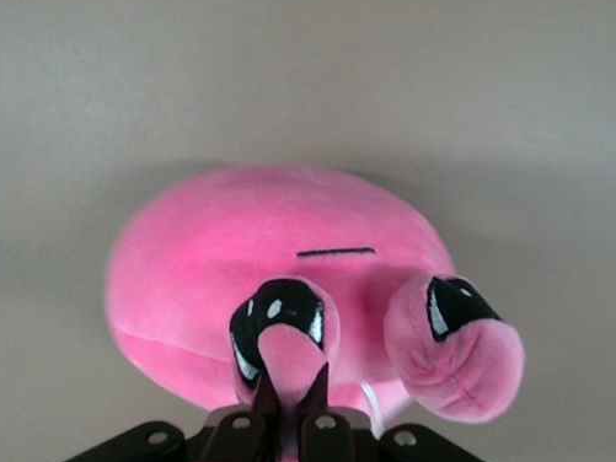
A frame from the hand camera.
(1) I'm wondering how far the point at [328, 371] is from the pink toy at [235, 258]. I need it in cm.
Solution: Around 8.6 cm.
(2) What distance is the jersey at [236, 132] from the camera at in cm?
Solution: I can't spot any jersey.
